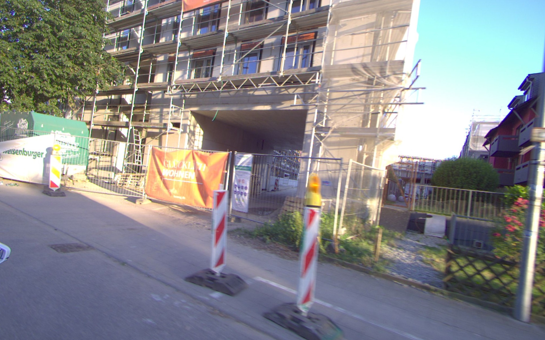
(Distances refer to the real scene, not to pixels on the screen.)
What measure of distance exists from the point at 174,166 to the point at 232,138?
27.2 feet

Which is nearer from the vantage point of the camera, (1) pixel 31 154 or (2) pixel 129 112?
(1) pixel 31 154

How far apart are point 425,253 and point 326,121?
219 inches

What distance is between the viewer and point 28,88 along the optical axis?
41.9 feet

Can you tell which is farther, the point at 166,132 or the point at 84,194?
the point at 166,132

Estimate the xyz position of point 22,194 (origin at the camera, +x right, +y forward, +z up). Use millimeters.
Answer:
(-7721, 8707, -720)

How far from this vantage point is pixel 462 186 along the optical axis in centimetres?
1115

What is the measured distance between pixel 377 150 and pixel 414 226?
4.09 m

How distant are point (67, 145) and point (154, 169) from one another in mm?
4656

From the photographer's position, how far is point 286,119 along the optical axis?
1302cm

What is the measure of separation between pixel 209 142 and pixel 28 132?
7.69 m

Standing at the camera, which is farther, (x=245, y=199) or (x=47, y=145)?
(x=47, y=145)

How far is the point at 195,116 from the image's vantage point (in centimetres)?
1484

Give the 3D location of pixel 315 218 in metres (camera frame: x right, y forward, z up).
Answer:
(0.49, 3.17, -0.53)

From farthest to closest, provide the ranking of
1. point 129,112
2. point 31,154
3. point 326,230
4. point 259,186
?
1. point 259,186
2. point 129,112
3. point 31,154
4. point 326,230

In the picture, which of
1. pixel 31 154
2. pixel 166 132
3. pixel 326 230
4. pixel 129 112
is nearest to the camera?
pixel 326 230

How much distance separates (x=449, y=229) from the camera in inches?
395

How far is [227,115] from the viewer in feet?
46.4

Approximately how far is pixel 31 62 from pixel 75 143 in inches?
166

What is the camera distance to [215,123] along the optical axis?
52.8ft

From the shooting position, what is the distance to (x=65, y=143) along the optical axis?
1131 centimetres

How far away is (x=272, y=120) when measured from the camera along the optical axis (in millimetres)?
13728

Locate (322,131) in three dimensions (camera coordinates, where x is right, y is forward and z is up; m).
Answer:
(1.65, 9.28, 1.20)
